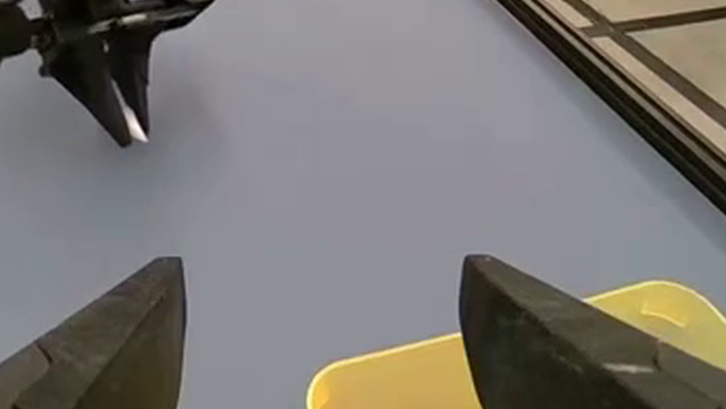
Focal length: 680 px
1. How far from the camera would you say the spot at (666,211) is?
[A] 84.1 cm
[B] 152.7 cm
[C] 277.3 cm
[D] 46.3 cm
D
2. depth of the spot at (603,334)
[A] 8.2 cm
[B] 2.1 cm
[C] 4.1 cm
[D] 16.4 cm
A
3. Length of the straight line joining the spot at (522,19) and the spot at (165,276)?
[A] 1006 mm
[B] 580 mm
B
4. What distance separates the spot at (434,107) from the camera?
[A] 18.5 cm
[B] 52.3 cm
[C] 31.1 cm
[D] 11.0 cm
B
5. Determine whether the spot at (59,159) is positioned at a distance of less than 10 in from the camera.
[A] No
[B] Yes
A
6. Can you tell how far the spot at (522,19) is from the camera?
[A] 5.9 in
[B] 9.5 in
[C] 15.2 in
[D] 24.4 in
D
